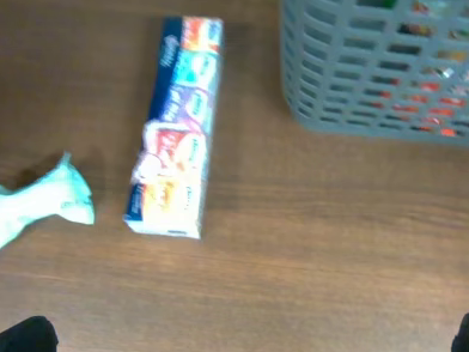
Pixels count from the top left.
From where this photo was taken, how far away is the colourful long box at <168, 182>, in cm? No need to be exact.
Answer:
Approximately 40 cm
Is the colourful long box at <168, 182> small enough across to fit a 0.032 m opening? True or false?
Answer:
False
